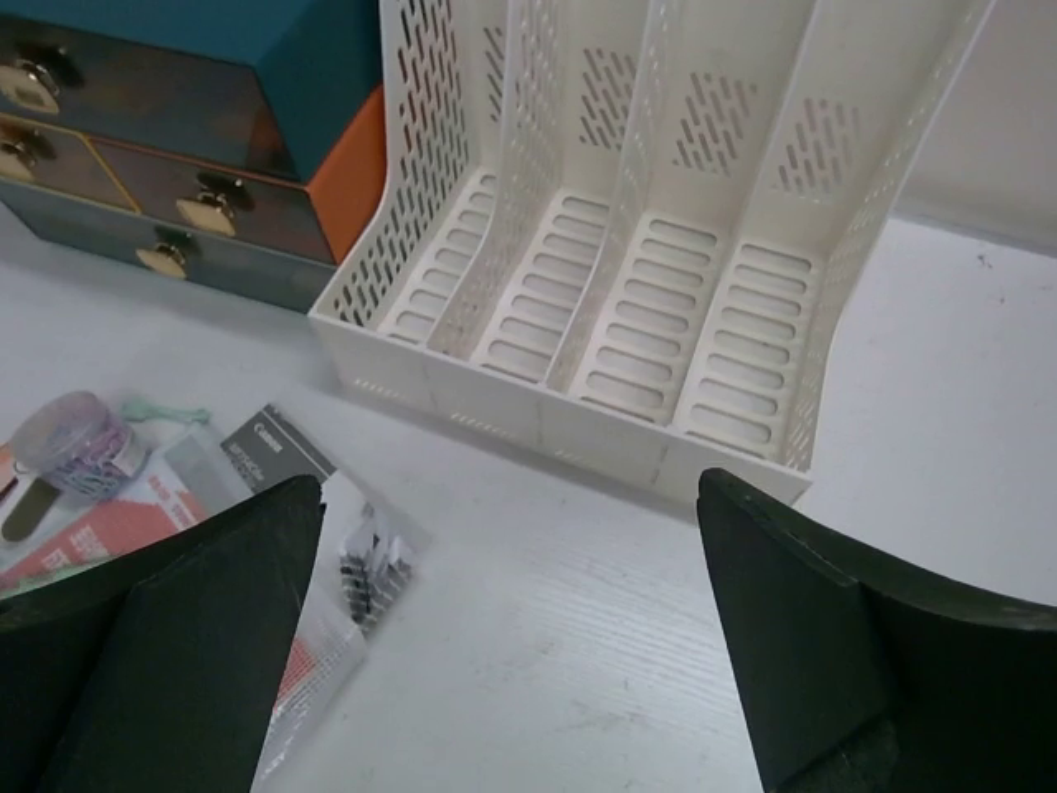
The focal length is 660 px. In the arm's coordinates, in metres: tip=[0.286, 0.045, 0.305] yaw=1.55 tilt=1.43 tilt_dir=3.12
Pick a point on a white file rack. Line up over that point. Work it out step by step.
White file rack: pixel (626, 281)
Where the gripper would land: (532, 685)
Offset right in the image ≈ 0.079 m
Offset up in the image ≈ 0.304 m
Image right, in the arm's axes = (cos(yaw), sin(yaw)) = (cos(1.55), sin(1.55)) = (0.021, 1.000)
Image up, in the arm's axes = (-sin(yaw), cos(yaw)) = (-1.000, 0.021)
Move = offset right × image right + offset up × image up = 0.079 × (0.021, 1.000) + 0.304 × (-1.000, 0.021) = (-0.302, 0.085) m
Target = tip + move = (0.286, 0.045) + (-0.302, 0.085) = (-0.016, 0.130) m
Distance to move = √((-0.302)² + 0.085²) = 0.314 m
Lined up to begin with (within 0.02 m)? 0.314 ≥ 0.02, so no
